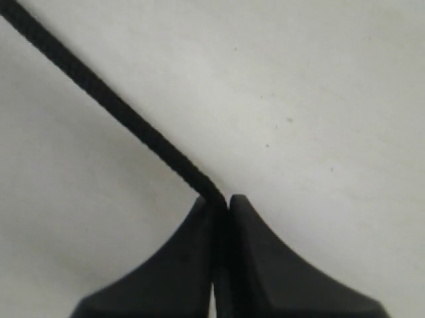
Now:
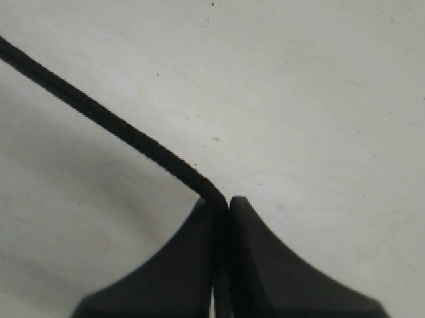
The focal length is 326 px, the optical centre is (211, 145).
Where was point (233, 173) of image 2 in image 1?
[294, 145]
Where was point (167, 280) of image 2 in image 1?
on the gripper
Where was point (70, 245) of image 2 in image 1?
[135, 209]
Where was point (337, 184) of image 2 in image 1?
[403, 160]
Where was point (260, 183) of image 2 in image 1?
[322, 157]
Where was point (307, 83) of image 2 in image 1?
[378, 50]
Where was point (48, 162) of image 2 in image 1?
[115, 128]
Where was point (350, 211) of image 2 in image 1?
[415, 188]
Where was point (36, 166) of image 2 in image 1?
[104, 131]
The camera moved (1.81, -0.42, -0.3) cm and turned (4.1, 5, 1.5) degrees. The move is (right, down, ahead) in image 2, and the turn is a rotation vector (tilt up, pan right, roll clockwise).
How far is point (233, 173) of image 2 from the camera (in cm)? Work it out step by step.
Same point in image 1: (294, 145)
Lens distortion: small
Corrected for the turn = (294, 145) rotated by (-4.1, -5, -1.5) degrees = (265, 166)
Disparity in x = 265 - 233 = 32 px
Pixels from centre = 265 - 211 = 54 px
Depth = (focal length * move right - pixels from centre * move ahead) / disparity = (326 * 1.81 - 54 * (-0.3)) / 32 = (590.06 - (-16.2)) / 32 = 606.26 / 32 = 18.9 cm
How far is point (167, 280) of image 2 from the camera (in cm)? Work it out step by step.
Same point in image 1: it moves with the camera, so can't triangulate
Depth: about 6.5 cm
